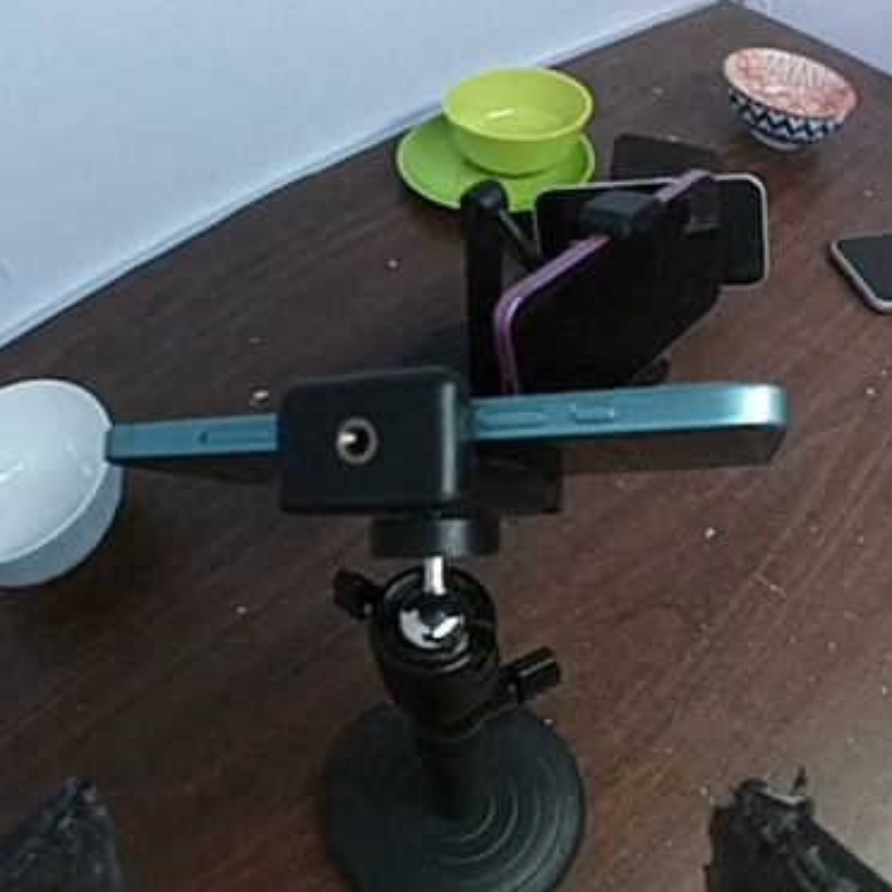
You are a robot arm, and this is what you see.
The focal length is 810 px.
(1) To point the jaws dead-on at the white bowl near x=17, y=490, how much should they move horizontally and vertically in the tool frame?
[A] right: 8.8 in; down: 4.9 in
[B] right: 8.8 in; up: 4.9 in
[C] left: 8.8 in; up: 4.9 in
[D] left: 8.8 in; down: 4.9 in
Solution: [D]
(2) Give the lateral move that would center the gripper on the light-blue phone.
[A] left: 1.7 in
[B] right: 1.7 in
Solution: [B]
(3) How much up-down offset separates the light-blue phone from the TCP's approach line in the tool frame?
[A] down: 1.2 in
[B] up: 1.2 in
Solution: [B]
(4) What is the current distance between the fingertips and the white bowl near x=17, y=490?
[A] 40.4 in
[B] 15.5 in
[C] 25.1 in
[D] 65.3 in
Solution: [B]
